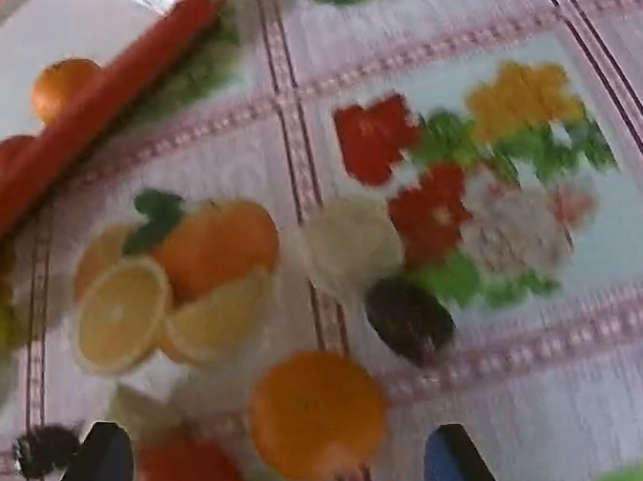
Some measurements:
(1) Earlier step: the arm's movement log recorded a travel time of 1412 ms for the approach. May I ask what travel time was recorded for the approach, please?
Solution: 1412 ms
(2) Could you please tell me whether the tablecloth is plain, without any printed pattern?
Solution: No, it is patterned.
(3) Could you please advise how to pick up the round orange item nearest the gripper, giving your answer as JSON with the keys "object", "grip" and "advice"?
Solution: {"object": "round orange item", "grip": "gentle grasp on opposite sides", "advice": "Centre the jaws around its middle, close slowly so it does not roll, and avoid squeezing hard."}
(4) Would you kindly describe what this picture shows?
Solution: A slightly blurry view from above shows a tablecloth printed with flowers and fruit, with a round orange item, dark and pale objects resting on it, and a red-edged pale surface at the upper left.
(5) How long is the dark fruit at [407, 320] from one end to the other?
Solution: 2.8 cm
(6) the dark fruit at [407, 320] how wide
Solution: 1.9 cm
(7) How far is it from the dark fruit at [407, 320] over to the pale chunk at [353, 241]?
Solution: 2.7 cm
